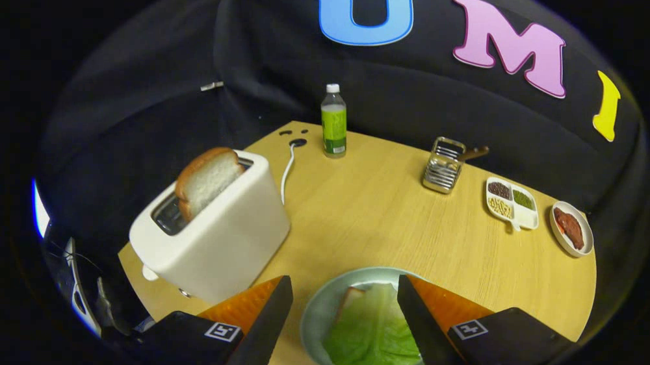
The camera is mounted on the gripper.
How far into the scene is the divided dish, counting from the camera? Report lengths in millimetres.

That's 348 millimeters.

Find a plate. Give the pixel, then the depth in millimetres.

316,310, 225 millimeters

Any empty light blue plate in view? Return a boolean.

False

What's the distance between the bottle at 333,121 and the surface at 365,76? Report lengths in millimetres.

~245 millimeters

quick check: the table at 374,221 or the surface at 218,174 closer to cam?

Pretty sure it's the surface at 218,174.

